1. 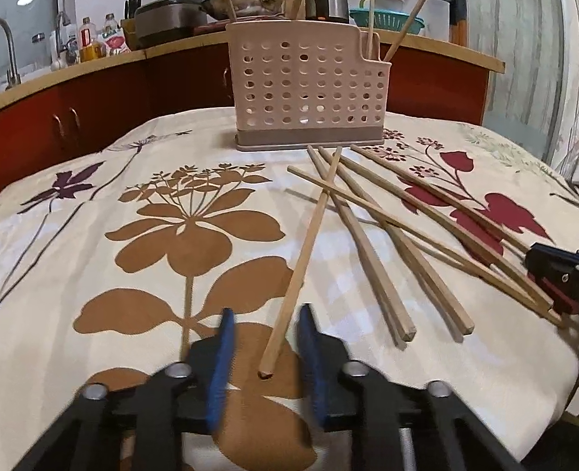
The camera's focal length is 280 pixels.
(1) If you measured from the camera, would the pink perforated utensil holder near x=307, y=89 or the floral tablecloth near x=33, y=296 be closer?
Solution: the floral tablecloth
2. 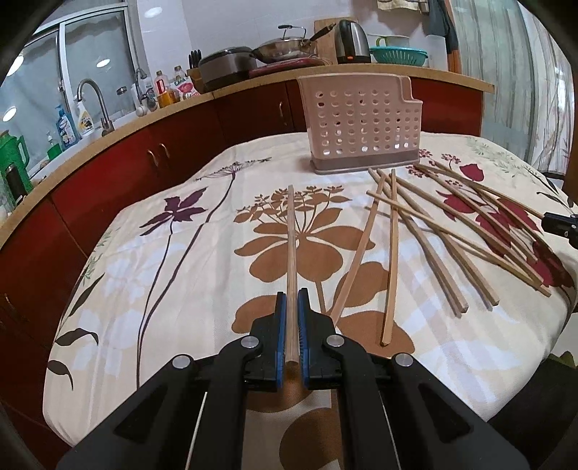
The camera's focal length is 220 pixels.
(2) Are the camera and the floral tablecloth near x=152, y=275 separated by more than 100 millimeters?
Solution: yes
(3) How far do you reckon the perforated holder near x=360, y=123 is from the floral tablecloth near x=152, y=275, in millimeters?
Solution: about 328 millimeters
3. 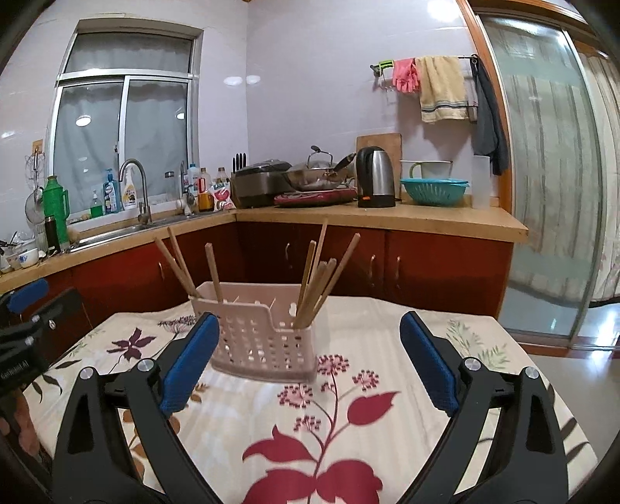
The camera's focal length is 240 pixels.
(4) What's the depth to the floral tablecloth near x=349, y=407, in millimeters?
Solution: about 278 millimeters
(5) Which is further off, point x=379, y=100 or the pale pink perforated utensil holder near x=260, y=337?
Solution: point x=379, y=100
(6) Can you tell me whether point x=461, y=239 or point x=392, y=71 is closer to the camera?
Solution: point x=461, y=239
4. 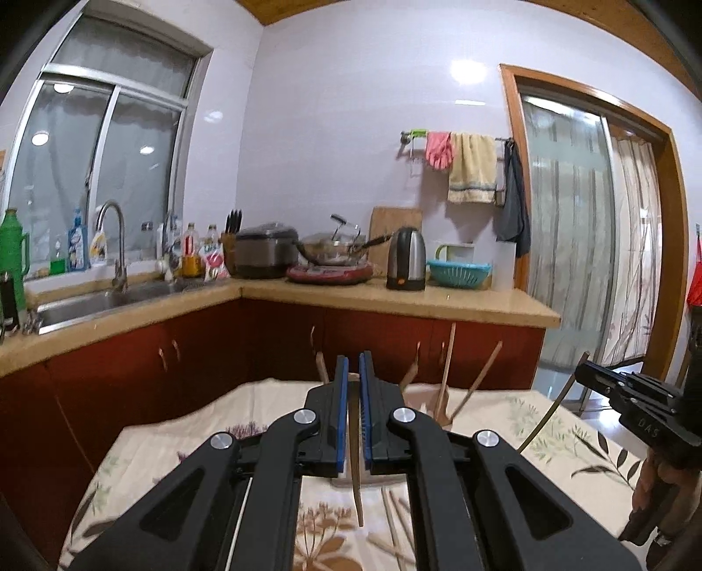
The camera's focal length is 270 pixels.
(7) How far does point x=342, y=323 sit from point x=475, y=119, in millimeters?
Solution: about 1239 millimeters
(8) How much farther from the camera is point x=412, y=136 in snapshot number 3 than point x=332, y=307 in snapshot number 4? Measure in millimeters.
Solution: 151 millimeters
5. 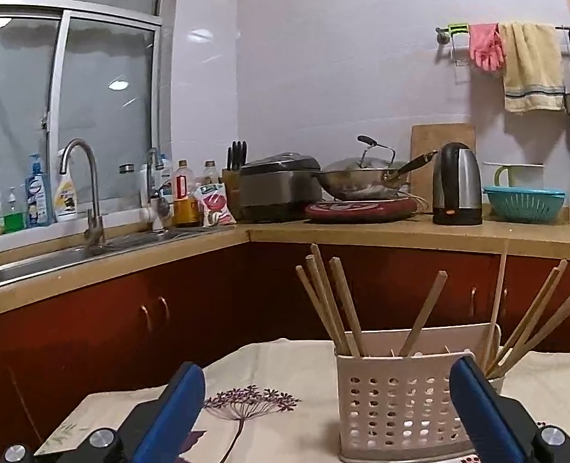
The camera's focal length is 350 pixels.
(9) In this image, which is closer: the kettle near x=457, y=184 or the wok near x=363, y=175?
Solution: the kettle
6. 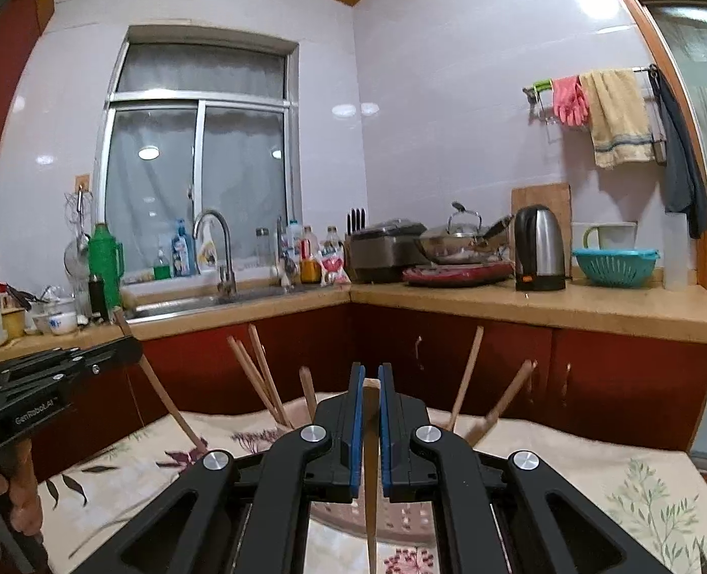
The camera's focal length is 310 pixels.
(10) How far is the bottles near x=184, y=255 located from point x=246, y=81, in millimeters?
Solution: about 1210 millimeters
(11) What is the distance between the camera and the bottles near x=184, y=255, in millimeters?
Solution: about 1279 millimeters
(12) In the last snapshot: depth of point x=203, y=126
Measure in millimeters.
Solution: about 1360 millimeters
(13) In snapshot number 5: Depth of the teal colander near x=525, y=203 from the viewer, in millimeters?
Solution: about 841 millimeters
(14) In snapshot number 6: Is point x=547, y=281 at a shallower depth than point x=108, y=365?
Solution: no
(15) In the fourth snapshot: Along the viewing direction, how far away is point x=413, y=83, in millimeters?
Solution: about 1144 millimeters
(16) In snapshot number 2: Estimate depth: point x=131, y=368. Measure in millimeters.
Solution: about 130 millimeters
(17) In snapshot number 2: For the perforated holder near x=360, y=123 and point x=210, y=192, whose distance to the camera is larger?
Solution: point x=210, y=192
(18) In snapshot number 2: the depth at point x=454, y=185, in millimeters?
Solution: about 247 millimeters
